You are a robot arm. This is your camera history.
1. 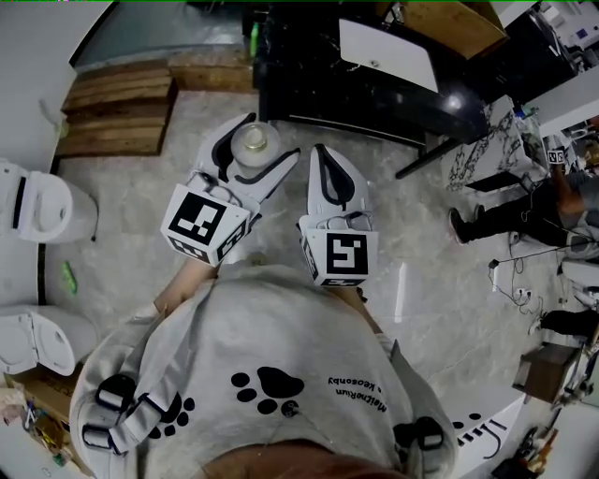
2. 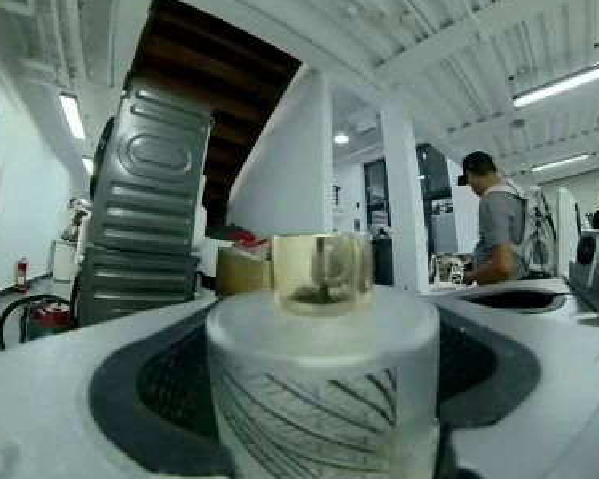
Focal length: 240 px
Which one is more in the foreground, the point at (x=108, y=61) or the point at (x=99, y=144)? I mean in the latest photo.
point at (x=99, y=144)

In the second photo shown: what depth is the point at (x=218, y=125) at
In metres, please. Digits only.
2.01

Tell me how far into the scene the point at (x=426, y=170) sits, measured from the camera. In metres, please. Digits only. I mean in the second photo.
6.01

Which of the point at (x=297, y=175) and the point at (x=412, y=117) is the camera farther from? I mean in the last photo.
point at (x=412, y=117)

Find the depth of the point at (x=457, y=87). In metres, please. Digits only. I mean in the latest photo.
1.91

